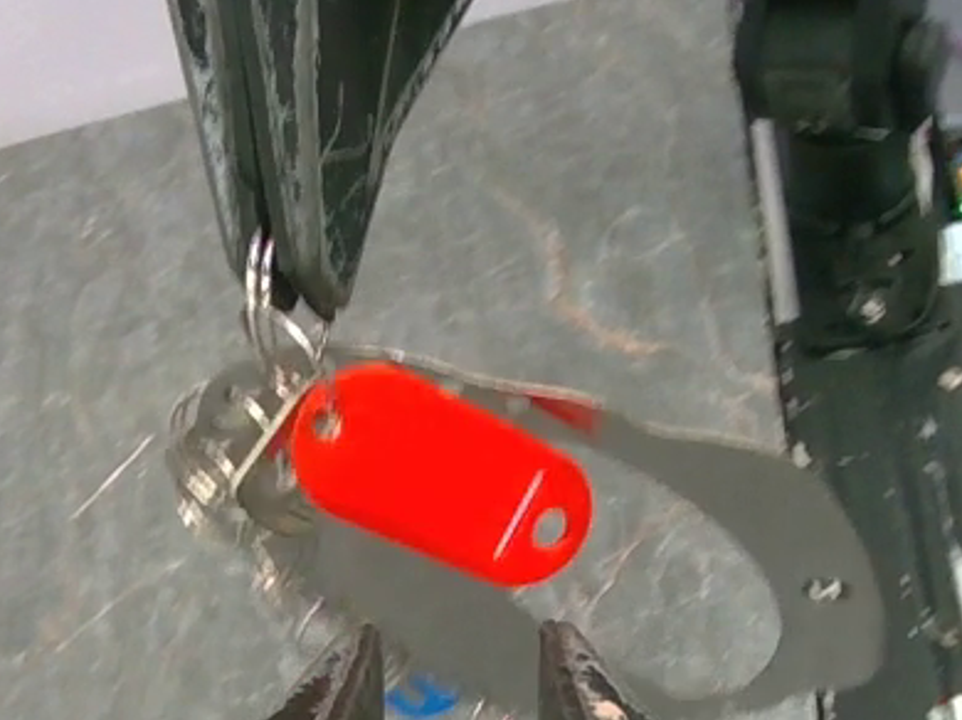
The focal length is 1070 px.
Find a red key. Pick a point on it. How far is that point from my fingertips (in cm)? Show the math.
Where the fingertips would meet: pixel (456, 645), depth: about 14.9 cm
Red key: pixel (420, 469), depth: about 14.7 cm
Forward = object depth - fingertip depth = 14.7 - 14.9 = -0.2 cm
Right of the fingertips: about -0.5 cm
Down from the fingertips: about -2.4 cm
Distance = sqrt(forward^2 + right^2 + down^2) = sqrt((-0.2)^2 + (-0.5)^2 + (-2.4)^2) = 2.5 cm
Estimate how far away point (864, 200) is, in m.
0.533
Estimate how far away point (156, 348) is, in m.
0.695
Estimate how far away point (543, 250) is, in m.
0.633
